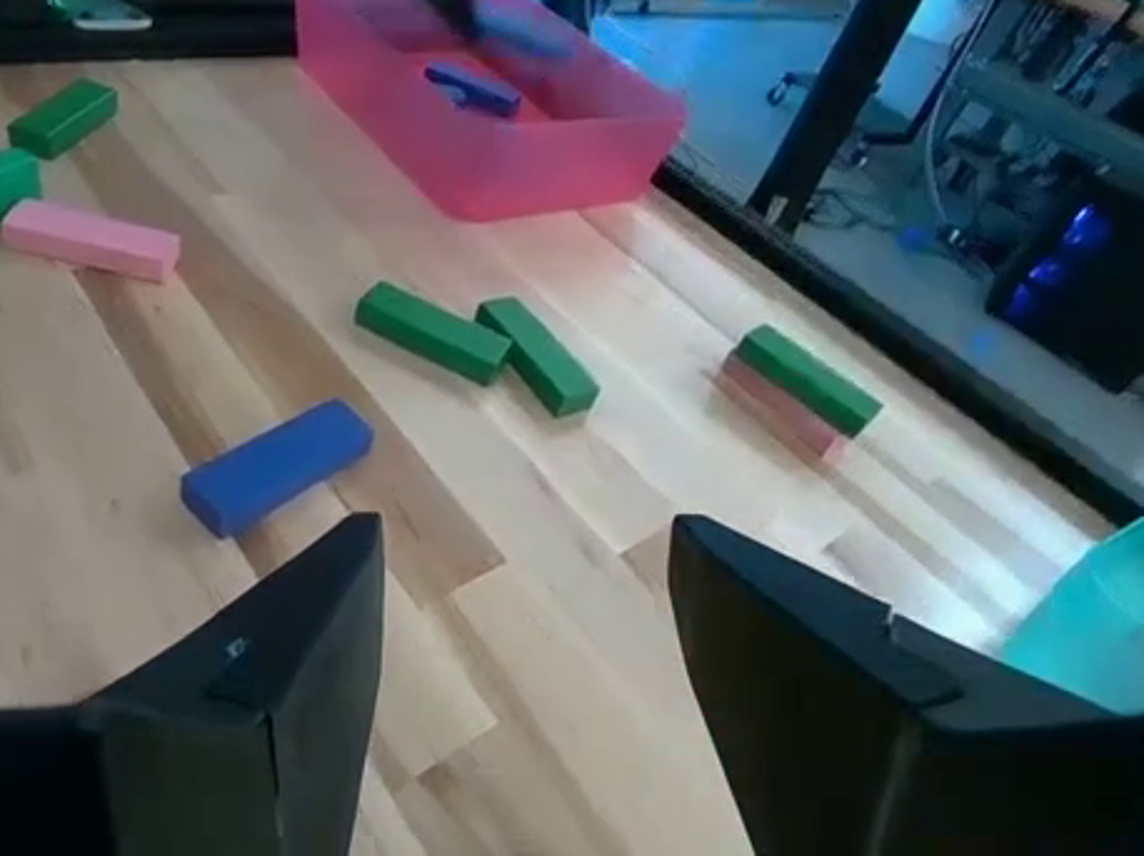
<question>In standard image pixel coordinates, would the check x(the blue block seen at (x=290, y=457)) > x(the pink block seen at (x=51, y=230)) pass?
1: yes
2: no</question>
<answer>1</answer>
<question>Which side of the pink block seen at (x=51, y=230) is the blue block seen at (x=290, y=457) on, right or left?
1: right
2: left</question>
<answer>1</answer>
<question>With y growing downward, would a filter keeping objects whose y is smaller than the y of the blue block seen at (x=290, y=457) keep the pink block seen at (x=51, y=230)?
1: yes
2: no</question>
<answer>1</answer>
